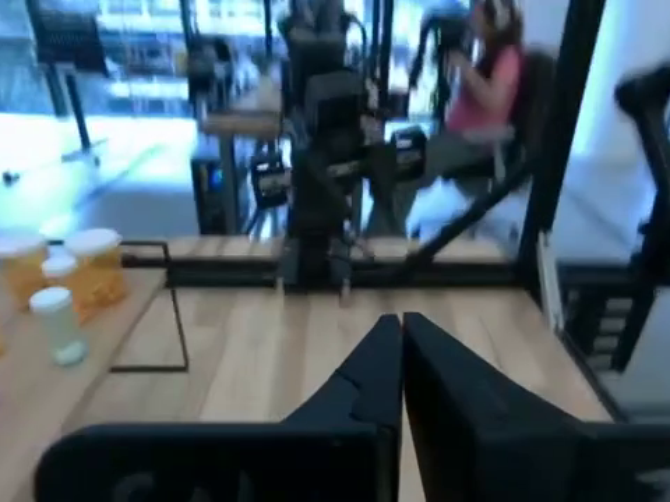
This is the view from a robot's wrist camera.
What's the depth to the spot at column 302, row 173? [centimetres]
45
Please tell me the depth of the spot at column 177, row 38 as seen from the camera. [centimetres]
363
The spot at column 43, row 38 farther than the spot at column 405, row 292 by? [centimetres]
295
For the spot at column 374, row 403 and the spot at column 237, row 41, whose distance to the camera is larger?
spot at column 237, row 41
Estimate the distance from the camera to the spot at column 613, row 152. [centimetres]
396
